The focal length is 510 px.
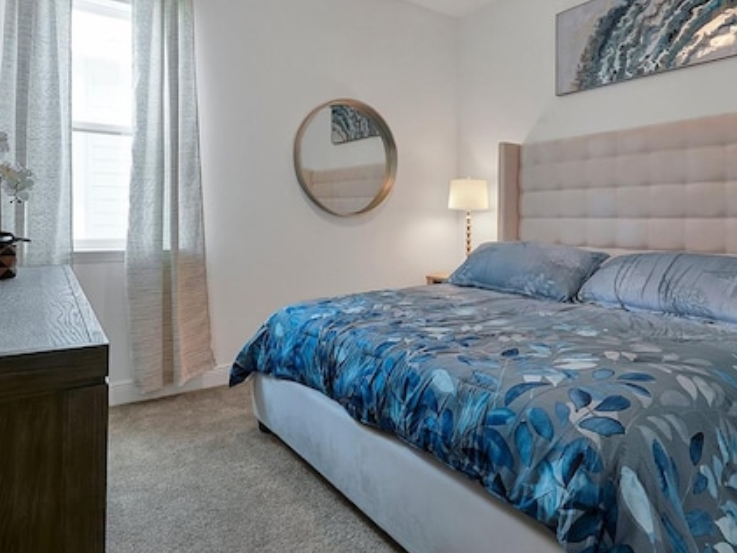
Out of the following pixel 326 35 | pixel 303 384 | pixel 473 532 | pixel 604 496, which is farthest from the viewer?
pixel 326 35

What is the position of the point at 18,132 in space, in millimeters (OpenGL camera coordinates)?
(-1755, 734, -2609)

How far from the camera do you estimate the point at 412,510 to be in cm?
158

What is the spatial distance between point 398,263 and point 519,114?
1.49 meters

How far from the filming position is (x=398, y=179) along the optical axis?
13.3 feet

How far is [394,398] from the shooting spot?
159cm

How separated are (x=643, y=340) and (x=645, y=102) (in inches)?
75.1

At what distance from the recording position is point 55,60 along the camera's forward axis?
2.65m

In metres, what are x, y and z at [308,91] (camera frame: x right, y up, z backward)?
(-0.42, 1.32, -3.56)

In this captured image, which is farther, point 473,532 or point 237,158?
point 237,158

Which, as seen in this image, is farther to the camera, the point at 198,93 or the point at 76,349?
the point at 198,93

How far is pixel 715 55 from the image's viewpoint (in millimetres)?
2566

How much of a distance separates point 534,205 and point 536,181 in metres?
0.17

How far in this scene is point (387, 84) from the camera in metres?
3.92

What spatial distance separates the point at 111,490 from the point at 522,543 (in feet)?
5.43

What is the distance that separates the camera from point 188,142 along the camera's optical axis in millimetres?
3045

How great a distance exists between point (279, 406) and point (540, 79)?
284 centimetres

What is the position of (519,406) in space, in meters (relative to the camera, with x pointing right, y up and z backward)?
(0.37, -0.31, -1.23)

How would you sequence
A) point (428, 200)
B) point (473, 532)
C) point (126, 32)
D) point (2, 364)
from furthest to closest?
point (428, 200) > point (126, 32) > point (473, 532) > point (2, 364)

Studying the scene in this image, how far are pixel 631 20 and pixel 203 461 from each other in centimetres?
338

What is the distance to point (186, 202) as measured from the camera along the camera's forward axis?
3.09 metres

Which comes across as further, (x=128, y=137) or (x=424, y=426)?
(x=128, y=137)

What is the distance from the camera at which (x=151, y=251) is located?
2.98 metres
